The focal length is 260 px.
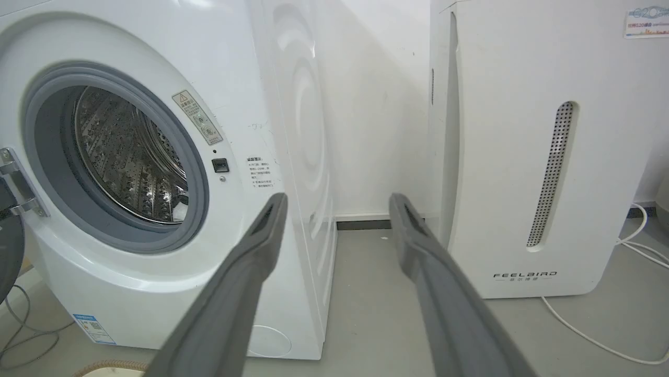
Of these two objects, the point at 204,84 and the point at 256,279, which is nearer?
the point at 256,279

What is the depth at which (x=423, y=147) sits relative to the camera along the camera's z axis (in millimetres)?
844

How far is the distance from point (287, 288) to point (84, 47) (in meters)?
0.476

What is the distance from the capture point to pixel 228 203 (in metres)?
0.425

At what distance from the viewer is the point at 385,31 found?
0.719 m

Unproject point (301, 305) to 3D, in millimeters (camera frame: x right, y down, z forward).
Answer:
(-59, 225, 484)

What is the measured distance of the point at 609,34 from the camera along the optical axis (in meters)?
0.377

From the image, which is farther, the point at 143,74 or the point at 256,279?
the point at 143,74

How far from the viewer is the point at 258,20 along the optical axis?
309 millimetres

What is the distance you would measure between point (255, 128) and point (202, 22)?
5.22 inches

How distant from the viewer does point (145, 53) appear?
33.3 cm

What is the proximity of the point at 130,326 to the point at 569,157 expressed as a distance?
3.292 feet

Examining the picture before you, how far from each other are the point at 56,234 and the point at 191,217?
1.098 ft

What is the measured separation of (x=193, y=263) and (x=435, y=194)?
56.4 cm

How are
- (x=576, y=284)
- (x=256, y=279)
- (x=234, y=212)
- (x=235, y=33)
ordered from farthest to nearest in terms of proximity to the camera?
(x=576, y=284), (x=234, y=212), (x=235, y=33), (x=256, y=279)

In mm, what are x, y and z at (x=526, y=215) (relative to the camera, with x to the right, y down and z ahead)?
(405, 64, 530)

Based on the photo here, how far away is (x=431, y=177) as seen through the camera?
664 millimetres

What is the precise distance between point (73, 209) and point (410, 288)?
0.810 meters

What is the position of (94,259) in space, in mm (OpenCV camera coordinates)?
(-500, 157, 524)

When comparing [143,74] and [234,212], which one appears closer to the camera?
[143,74]

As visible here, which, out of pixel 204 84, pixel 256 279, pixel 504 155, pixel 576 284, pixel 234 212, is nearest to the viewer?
pixel 256 279

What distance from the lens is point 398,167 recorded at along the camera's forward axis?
2.901 feet

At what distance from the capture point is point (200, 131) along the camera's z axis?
0.375 metres
